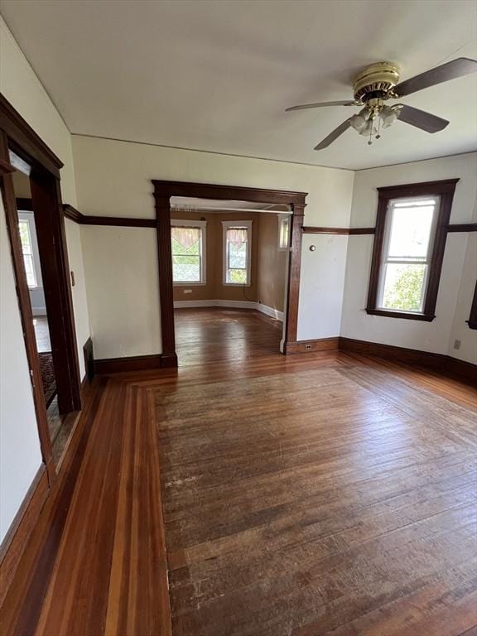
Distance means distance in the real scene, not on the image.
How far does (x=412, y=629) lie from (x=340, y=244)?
13.8 ft

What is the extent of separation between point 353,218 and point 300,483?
3866 millimetres

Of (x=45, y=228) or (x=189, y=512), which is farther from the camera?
(x=45, y=228)

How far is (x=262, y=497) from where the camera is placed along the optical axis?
1861mm

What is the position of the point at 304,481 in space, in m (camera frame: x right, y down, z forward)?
(0.45, 1.13, 1.99)

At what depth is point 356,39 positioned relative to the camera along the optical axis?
1650 millimetres

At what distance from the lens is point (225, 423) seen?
268 centimetres

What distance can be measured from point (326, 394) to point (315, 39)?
3003mm

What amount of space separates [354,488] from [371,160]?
385 cm

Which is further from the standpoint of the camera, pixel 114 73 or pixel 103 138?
pixel 103 138

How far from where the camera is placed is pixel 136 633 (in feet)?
3.82

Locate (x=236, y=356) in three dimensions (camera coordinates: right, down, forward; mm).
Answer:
(-32, 589, 4414)

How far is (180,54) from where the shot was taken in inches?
71.1

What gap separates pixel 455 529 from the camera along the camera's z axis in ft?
5.44

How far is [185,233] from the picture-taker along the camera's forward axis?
7773 millimetres

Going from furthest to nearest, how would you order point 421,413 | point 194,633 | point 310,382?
point 310,382
point 421,413
point 194,633

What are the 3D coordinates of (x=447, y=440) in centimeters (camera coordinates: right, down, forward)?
(178, 105, 246)

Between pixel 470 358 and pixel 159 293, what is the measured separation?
4041mm

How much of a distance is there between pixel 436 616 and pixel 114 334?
3558 millimetres

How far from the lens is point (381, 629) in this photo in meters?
1.20

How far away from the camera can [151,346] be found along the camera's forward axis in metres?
3.82

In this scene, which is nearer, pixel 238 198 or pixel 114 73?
pixel 114 73

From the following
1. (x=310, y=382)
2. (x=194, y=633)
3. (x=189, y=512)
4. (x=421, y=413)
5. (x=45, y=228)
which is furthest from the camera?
(x=310, y=382)
